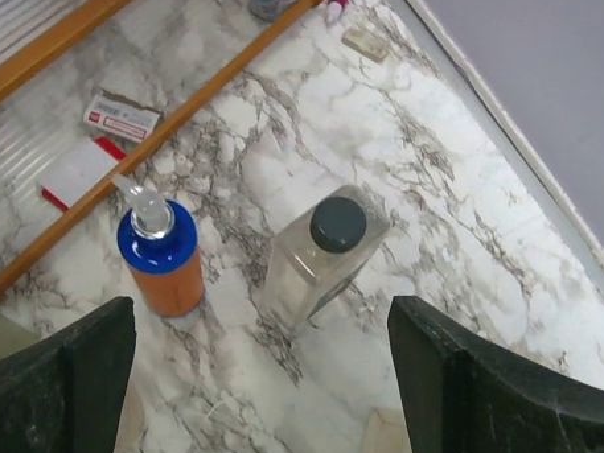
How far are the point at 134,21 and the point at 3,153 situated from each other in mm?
214

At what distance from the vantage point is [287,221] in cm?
52.5

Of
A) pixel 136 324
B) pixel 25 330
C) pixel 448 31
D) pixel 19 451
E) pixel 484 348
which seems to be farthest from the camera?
pixel 448 31

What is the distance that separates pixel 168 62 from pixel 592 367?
1.786ft

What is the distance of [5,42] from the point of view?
555mm

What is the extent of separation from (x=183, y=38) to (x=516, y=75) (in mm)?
380

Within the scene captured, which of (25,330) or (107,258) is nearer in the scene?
(25,330)

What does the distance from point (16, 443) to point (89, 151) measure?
467 mm

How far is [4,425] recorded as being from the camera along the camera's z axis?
2.97 inches

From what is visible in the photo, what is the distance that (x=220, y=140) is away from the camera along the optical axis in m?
0.552

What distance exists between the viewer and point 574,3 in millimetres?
497

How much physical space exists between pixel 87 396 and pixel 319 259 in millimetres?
233

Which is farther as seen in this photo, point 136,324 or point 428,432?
point 136,324

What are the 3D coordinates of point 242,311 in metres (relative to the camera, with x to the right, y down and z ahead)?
(-0.056, 0.079, 0.482)

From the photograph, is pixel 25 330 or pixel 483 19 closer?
pixel 25 330

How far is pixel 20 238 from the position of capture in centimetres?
48.0

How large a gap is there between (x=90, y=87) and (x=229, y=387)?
0.350 m

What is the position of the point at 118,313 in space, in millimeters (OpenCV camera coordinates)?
(-47, 22, 130)

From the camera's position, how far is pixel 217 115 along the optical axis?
564 mm

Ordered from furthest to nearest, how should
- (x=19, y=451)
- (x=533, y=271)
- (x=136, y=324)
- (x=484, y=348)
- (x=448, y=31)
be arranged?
(x=448, y=31) > (x=533, y=271) > (x=136, y=324) > (x=484, y=348) > (x=19, y=451)

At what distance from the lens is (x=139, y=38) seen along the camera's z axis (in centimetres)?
59.0

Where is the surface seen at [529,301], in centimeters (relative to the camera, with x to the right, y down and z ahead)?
(22.8, 7.6, 52.6)

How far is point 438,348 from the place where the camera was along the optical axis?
10.6cm
